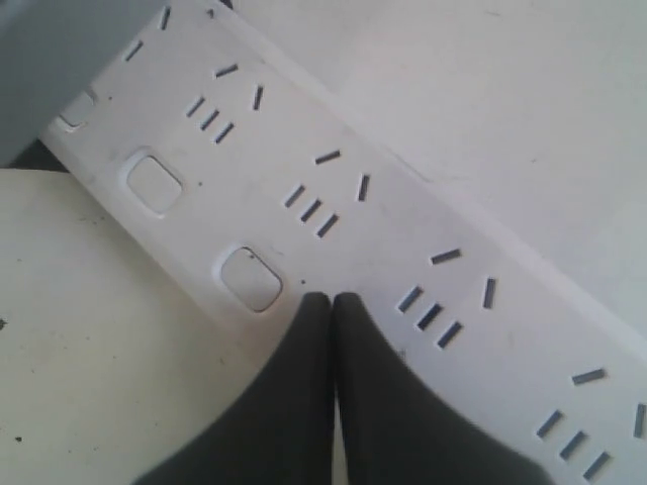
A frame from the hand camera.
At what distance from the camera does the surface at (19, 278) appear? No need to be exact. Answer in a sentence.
The depth is 174 mm.
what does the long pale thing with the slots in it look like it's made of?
it looks like it's made of smooth, hard plastic.
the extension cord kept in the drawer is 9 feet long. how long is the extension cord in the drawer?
it's 9 feet long.
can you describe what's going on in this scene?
a long white power strip with several sets of slots and a row of rounded square buttons lies diagonally across a pale, speckled surface. dark gripper fingers point in from the bottom, and a blurry grey shape covers the top left corner.
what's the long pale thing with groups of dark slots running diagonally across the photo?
a power strip
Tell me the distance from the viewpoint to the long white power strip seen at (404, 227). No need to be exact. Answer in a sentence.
Its depth is about 131 mm.
